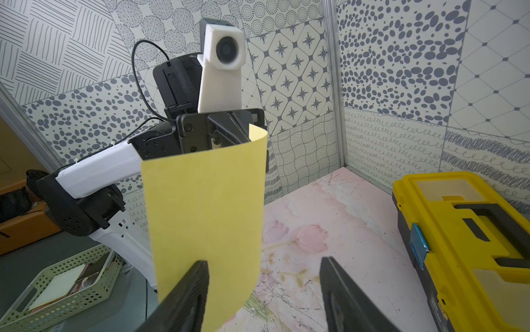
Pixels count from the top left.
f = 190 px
<question>Report the distance the yellow-and-black toolbox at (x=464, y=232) lies ahead of the fingertips along the gripper's heading.
1: 33.0 centimeters
2: 18.5 centimeters</question>
<answer>2</answer>
<question>Distance from the end of the fingers to the paper at (x=205, y=188), please.
1: 1.4 centimeters
2: 4.8 centimeters
3: 0.8 centimeters
4: 2.6 centimeters</question>
<answer>2</answer>
<question>How far left/right must the TCP travel to sit in line with the yellow-and-black toolbox?
1: 36.0 centimeters left
2: 36.0 centimeters right</question>
<answer>2</answer>
